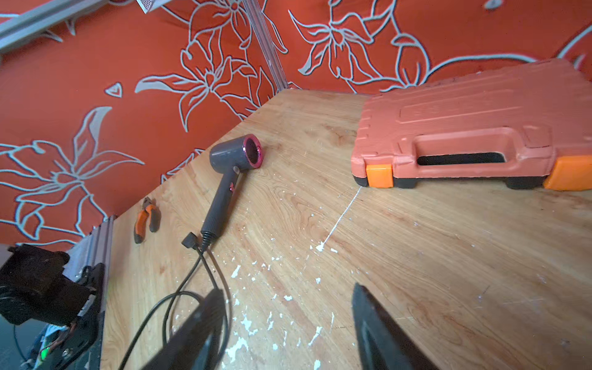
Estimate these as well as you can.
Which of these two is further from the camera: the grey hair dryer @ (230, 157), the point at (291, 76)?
I think the point at (291, 76).
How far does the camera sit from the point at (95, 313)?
38.4 cm.
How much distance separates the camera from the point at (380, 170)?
The camera is 29.6 cm from the point at (380, 170).
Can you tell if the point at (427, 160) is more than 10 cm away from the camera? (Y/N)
Y
